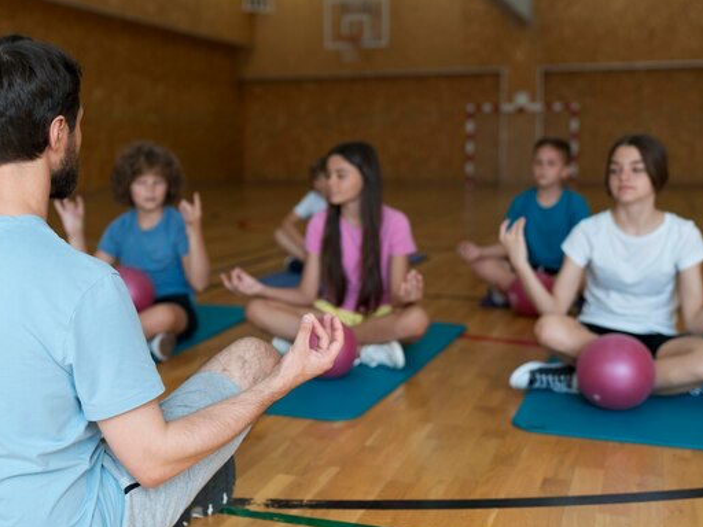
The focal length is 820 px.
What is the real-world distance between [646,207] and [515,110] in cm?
1051

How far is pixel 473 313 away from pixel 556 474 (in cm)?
205

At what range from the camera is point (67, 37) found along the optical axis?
1031cm

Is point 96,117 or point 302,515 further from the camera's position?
point 96,117

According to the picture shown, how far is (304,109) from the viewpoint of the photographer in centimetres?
1439

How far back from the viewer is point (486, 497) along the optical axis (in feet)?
6.59

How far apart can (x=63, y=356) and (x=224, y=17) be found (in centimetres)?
1271

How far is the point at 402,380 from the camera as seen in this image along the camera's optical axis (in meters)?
3.00

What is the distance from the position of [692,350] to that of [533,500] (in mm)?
951

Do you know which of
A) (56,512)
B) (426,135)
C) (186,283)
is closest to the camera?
(56,512)

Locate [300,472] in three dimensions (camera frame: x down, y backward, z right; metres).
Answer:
(0.55, -2.18, -0.14)

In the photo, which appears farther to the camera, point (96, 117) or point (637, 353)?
point (96, 117)

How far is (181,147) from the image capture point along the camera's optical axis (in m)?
13.0

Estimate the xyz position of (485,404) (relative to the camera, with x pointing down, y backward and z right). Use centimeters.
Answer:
(47, -275, 45)

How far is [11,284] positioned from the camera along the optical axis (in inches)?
42.6

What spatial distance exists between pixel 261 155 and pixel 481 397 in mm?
12543

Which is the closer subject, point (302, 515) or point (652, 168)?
point (302, 515)

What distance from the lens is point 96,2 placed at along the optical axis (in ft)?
33.3

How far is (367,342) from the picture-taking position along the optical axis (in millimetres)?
3219

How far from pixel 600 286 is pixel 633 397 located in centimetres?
51

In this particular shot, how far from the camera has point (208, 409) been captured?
1293 mm

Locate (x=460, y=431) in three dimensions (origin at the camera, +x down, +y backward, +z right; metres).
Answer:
(0.51, -2.49, 0.33)

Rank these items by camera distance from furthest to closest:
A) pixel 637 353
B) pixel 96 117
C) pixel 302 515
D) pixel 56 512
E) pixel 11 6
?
1. pixel 96 117
2. pixel 11 6
3. pixel 637 353
4. pixel 302 515
5. pixel 56 512
